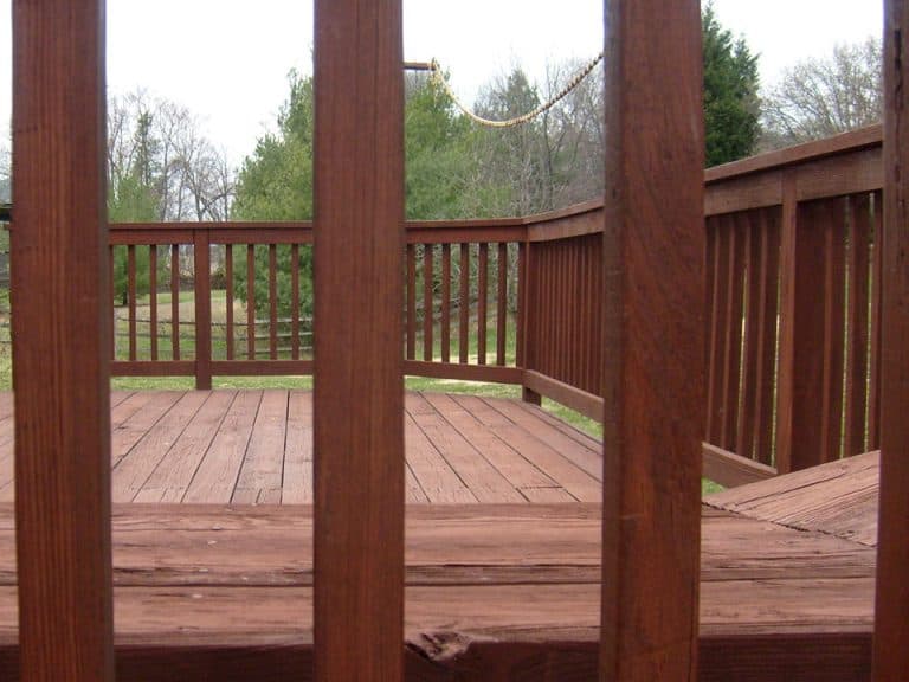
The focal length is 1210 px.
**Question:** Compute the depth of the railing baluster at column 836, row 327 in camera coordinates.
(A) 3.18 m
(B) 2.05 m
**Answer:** A

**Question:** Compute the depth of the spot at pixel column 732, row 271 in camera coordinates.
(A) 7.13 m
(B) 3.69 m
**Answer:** B

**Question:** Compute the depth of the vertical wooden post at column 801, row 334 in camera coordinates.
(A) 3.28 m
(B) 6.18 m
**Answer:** A

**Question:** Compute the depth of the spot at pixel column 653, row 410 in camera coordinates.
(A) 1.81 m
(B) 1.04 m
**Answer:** A

